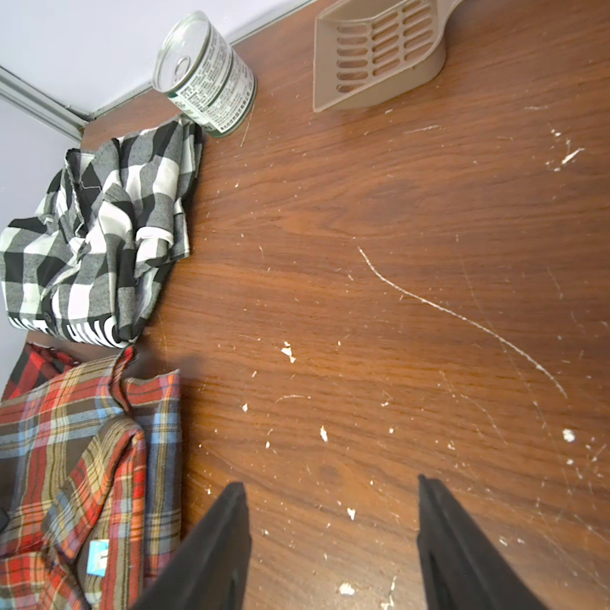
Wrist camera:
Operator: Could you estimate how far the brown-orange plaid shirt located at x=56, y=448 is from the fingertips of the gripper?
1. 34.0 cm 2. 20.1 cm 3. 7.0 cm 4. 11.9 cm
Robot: 1. 34.0 cm
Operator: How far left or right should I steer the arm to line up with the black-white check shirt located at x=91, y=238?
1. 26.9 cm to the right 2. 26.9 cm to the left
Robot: 2. 26.9 cm to the left
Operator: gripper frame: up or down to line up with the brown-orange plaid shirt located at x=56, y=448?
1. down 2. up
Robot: 1. down
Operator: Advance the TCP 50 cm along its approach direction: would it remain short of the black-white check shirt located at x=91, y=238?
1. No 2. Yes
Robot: 1. No
